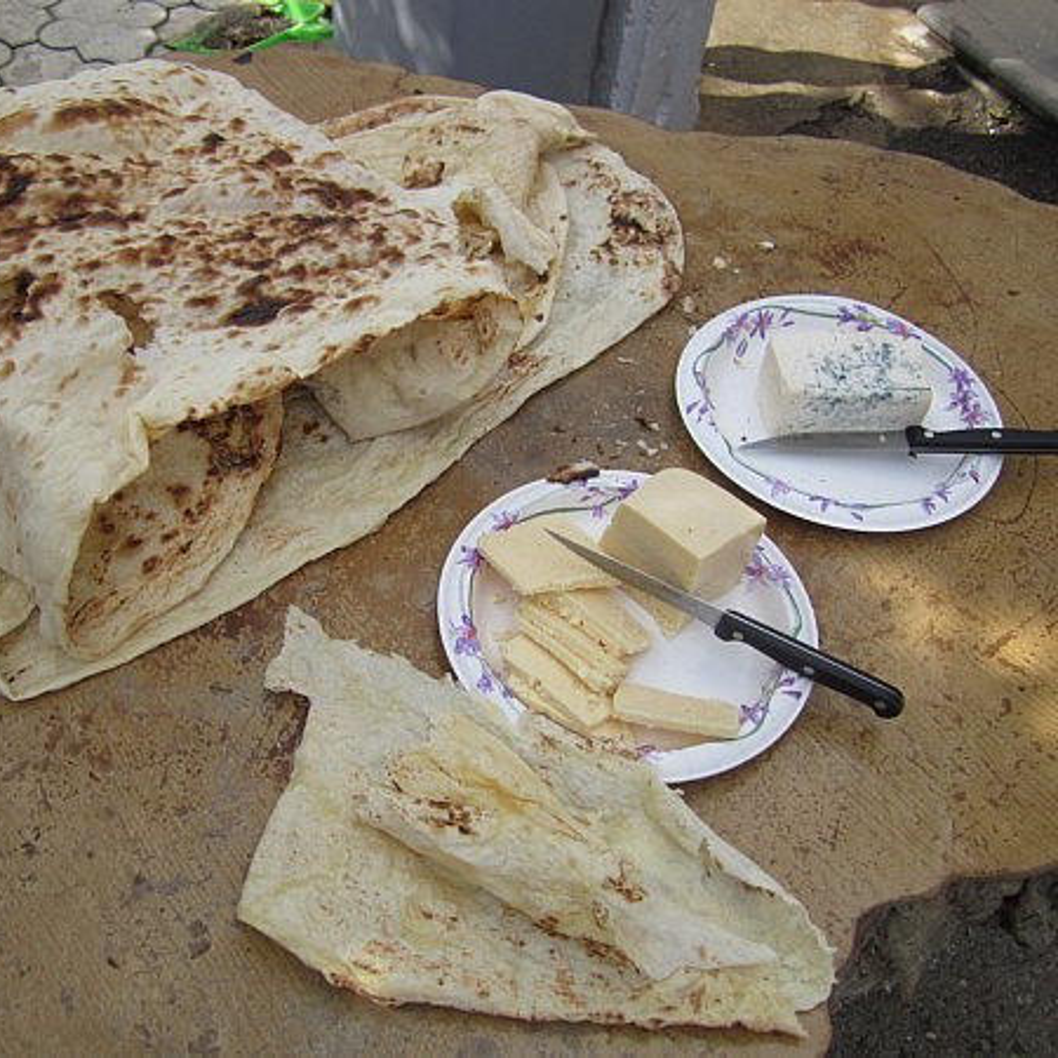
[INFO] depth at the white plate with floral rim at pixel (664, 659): 92.7 centimeters
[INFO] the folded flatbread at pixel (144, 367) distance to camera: 94.8 centimeters
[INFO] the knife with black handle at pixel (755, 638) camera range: 90.4 centimeters
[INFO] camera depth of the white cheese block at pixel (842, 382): 98.7 centimeters
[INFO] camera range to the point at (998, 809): 87.9 centimeters
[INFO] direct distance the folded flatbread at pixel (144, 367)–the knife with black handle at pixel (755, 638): 34.4 centimeters
